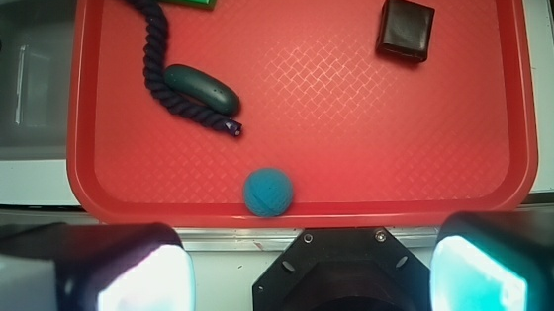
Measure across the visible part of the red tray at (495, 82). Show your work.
Real span ≈ 41.4 cm
Edges: (72, 64), (528, 60)
Span in pixels = sqrt((528 - 72)^2 + (64 - 60)^2) = 456 px
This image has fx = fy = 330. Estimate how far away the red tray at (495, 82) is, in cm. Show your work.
Depth = focal length * real span / span in pixels = 330 * 41.4 / 456 = 30.0 cm
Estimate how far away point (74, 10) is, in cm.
31.3
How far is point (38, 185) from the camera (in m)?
0.30
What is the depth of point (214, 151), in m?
0.29
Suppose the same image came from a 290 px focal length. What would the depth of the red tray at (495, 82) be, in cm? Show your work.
Depth = focal length * real span / span in pixels = 290 * 41.4 / 456 = 26.3 cm
